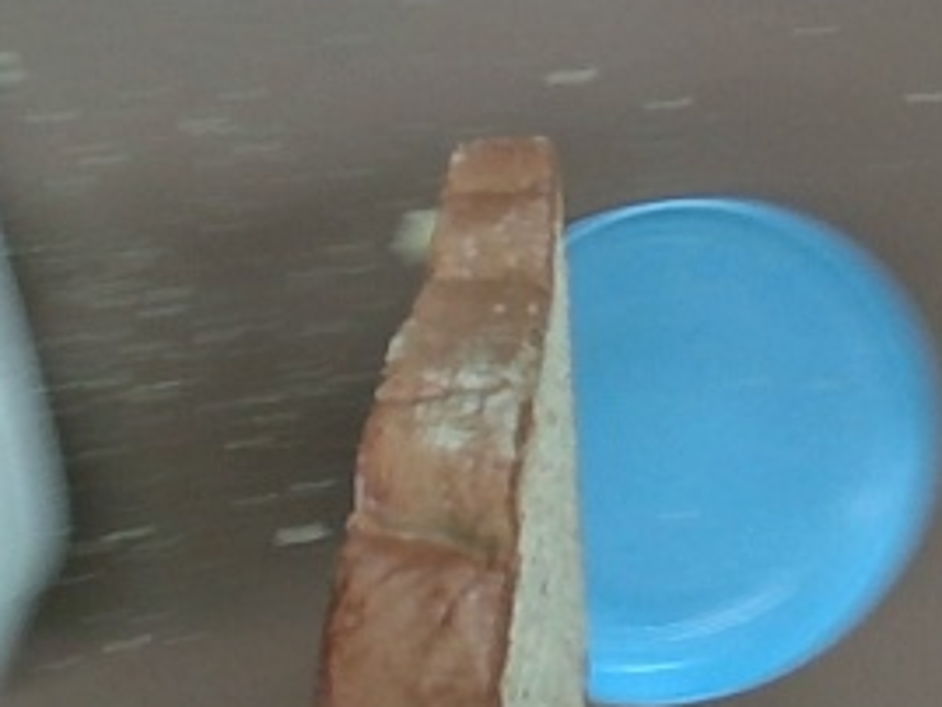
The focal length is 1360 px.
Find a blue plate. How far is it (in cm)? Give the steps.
Location: (761, 390)
Endpoints: (748, 204), (775, 675)
Size in pixels = √((775 - 748)² + (675 - 204)²) = 472 px
True size ≈ 18.6 cm
Depth = focal length × true size / size in pixels = 1360 × 18.6 / 472 = 53.6 cm
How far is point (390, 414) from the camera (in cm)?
13.9
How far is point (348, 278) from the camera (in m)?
0.487
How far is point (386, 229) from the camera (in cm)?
48.5
